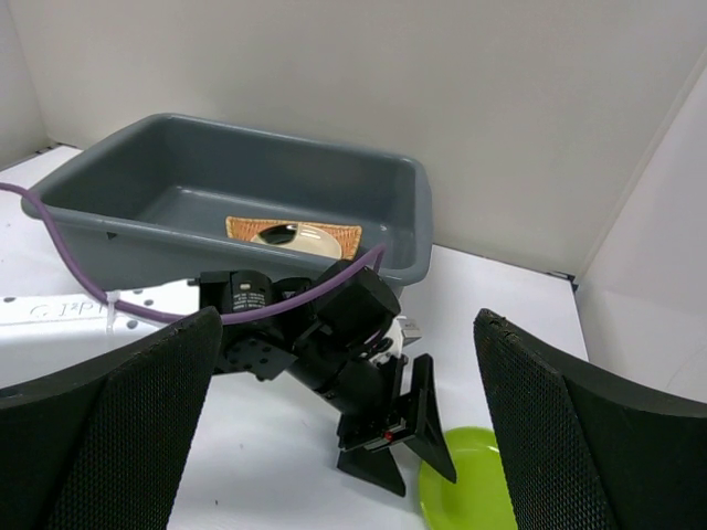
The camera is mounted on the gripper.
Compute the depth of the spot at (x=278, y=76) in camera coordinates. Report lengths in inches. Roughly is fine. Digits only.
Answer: 29
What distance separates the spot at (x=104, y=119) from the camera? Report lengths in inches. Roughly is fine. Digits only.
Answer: 35
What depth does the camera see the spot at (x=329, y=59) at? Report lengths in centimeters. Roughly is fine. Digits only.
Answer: 71
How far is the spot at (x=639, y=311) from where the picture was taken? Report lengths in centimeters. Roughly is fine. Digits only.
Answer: 59
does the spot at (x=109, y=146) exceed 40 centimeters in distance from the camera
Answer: Yes.
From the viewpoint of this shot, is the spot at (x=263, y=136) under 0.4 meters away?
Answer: No.
